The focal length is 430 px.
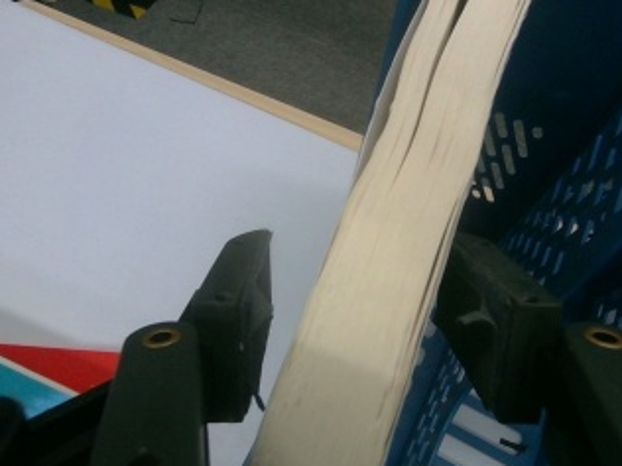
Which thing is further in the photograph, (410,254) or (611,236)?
(611,236)

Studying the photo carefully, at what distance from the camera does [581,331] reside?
0.068 meters

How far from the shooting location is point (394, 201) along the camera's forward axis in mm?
79

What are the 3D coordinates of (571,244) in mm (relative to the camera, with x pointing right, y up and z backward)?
(100, -5, -162)

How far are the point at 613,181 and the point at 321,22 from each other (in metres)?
1.315

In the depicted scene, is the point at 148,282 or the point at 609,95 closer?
the point at 609,95

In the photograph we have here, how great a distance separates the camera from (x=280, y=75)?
123.7cm

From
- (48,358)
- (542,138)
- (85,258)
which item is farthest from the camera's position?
(85,258)

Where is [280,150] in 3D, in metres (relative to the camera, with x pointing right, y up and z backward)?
(-0.027, 0.075, -0.390)

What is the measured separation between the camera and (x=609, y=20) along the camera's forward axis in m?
0.168

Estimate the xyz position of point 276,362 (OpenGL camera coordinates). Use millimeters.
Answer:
(-26, -97, -321)

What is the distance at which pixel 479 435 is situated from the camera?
0.962 feet

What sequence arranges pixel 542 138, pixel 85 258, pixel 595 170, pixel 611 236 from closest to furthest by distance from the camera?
pixel 611 236, pixel 595 170, pixel 542 138, pixel 85 258

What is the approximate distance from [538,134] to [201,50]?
4.100 ft

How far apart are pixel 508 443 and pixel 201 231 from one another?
281 mm

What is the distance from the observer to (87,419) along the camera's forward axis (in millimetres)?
62

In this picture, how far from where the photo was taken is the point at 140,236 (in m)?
0.363

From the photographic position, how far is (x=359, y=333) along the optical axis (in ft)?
0.239

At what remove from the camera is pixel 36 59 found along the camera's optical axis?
1.447 feet

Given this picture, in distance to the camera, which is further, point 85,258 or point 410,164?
point 85,258

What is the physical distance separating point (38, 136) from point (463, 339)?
0.445 m

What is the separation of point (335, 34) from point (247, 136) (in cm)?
103.3

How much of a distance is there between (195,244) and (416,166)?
0.302 meters
